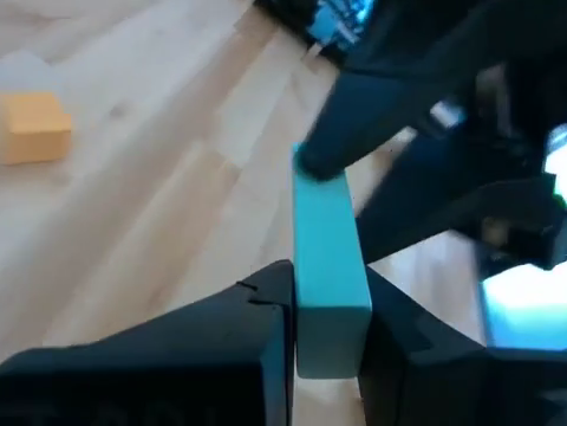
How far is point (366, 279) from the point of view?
0.291ft

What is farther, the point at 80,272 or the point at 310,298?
the point at 80,272

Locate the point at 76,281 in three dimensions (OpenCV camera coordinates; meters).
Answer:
(-0.114, 0.037, 0.209)

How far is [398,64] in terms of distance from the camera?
0.113 metres

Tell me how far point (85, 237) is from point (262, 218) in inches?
5.38

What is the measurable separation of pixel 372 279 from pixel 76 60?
11.56 inches

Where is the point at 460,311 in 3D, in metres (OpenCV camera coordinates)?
(0.196, 0.110, 0.422)

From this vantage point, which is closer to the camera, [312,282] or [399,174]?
[312,282]

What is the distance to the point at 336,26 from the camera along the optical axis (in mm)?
526

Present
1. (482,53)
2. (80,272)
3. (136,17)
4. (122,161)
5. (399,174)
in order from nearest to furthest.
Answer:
(482,53), (399,174), (80,272), (122,161), (136,17)

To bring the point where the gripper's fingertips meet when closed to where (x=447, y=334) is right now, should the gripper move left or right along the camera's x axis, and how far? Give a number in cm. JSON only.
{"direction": "right", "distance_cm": 1.8}

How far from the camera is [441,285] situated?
0.426 metres

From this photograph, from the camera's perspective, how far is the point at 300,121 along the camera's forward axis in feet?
1.403

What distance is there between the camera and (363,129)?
109mm

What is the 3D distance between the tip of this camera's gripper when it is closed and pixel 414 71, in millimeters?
67

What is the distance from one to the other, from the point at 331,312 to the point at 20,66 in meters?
0.284

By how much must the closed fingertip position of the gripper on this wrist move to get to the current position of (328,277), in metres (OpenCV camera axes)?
(0.000, -0.006, -0.027)

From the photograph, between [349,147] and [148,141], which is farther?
[148,141]

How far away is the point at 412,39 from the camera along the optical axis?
0.115 meters

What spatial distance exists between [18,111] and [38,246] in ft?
0.243

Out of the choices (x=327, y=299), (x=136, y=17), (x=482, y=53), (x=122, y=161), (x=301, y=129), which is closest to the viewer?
(x=327, y=299)

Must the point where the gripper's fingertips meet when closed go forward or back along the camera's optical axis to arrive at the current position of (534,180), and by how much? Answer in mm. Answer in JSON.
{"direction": "forward", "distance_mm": 33}

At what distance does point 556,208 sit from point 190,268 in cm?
20.2

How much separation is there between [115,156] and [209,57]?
0.177m

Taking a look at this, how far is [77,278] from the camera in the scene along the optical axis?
0.209 meters

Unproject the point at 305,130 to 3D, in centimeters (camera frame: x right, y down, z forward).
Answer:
(2.4, -9.0, 42.3)

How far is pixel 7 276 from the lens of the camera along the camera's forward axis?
19.1cm
